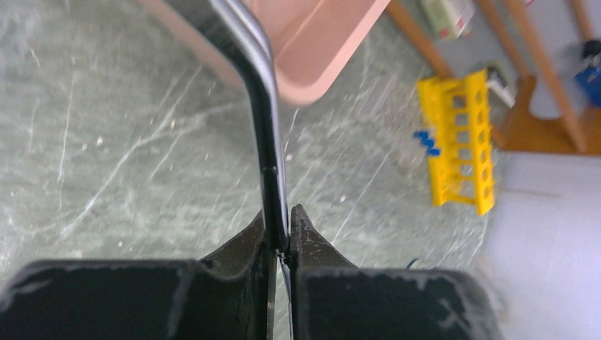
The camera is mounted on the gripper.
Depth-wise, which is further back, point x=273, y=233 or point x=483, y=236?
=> point x=483, y=236
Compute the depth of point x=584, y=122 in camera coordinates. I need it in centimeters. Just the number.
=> 56
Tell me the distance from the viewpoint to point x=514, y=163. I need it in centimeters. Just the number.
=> 76
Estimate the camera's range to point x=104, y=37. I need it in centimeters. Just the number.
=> 27
